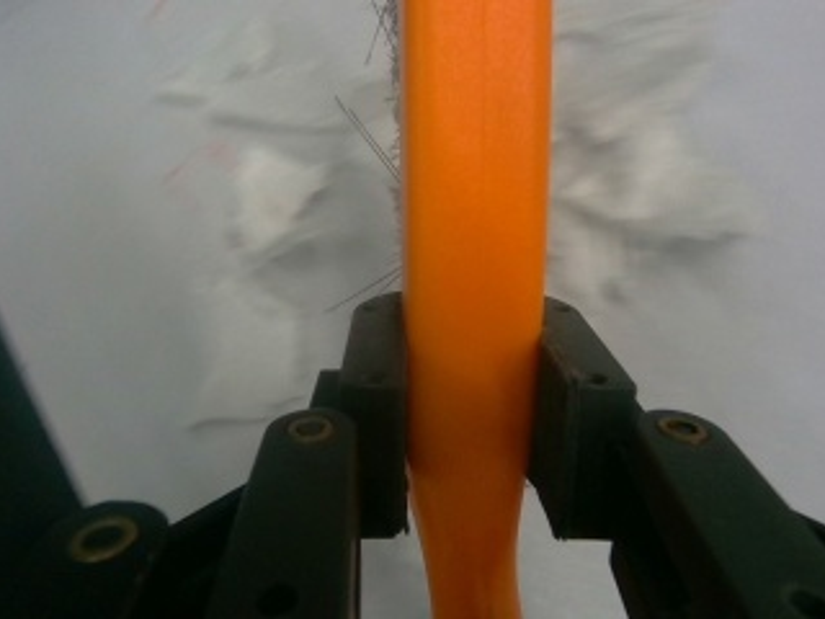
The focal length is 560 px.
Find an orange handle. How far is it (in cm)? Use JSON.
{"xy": [475, 42], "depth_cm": 8.0}
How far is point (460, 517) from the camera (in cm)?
9.3
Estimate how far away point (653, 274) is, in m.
0.197
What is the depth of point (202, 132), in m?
0.225
